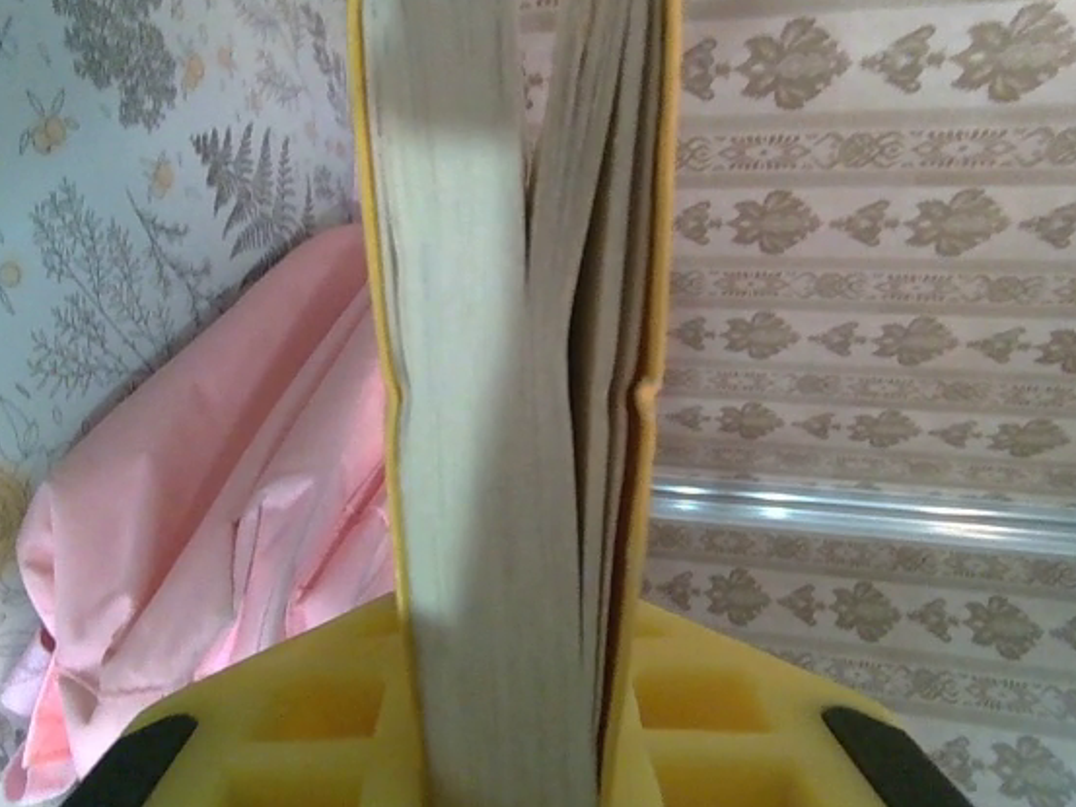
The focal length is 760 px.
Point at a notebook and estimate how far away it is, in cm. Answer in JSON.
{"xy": [518, 245], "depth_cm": 5.4}
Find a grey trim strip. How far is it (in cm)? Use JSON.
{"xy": [1020, 531], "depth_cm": 85.1}
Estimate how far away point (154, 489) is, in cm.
27.9
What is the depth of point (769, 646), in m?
0.831
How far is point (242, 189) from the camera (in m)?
0.404
